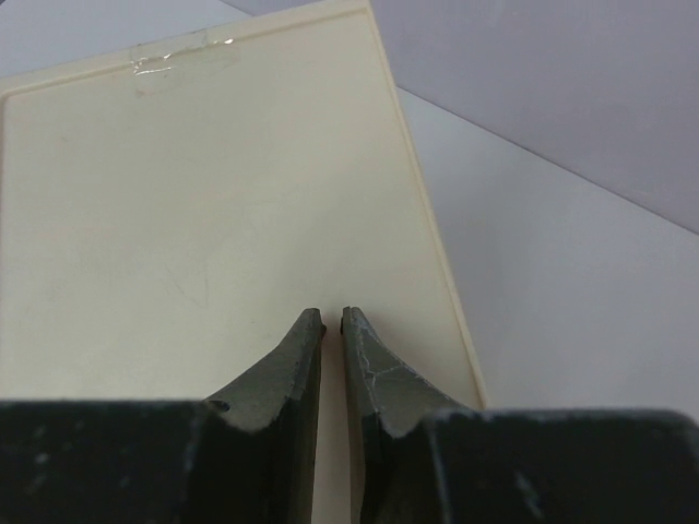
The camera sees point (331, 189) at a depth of 15.8 cm.
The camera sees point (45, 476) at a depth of 3.0 cm.
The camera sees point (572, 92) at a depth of 36.0 cm.
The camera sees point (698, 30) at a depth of 27.3 cm.
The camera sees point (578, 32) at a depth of 31.7 cm.
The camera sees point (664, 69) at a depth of 30.4 cm.
